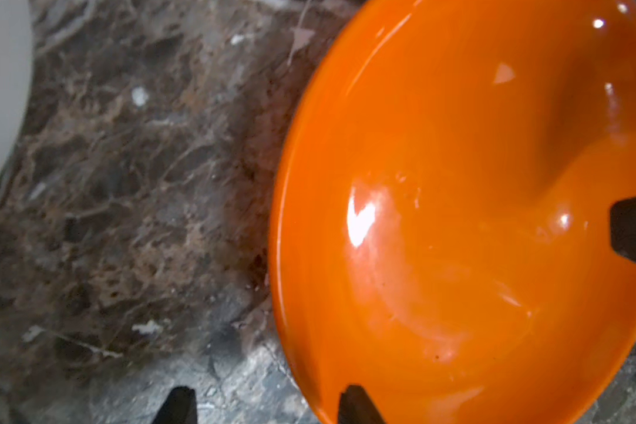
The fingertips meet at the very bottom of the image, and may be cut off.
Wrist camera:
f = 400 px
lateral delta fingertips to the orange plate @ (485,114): Right 7.0 centimetres.
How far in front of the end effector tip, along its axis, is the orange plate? Roughly 5.7 centimetres.
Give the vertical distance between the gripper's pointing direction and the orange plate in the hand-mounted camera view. Up 5.1 centimetres.
